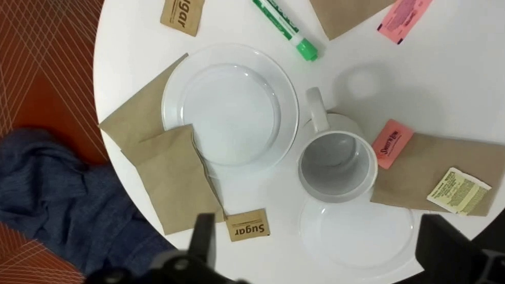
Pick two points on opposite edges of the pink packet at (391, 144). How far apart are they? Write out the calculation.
Actual span ~ 3.8 cm
Endpoints: (378, 135), (401, 151)
Span in the image = sqrt((401 - 378)**2 + (151 - 135)**2) = 28 px
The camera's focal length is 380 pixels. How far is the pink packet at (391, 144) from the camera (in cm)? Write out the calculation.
Distance from the camera = focal length * actual span / span in the image = 380 * 3.8 / 28 = 51.6 cm
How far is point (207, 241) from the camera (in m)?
0.130
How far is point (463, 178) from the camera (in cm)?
51.1
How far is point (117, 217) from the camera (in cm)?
85.1
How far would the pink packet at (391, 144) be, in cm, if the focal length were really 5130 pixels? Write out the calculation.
Distance from the camera = focal length * actual span / span in the image = 5130 * 3.8 / 28 = 696.2 cm
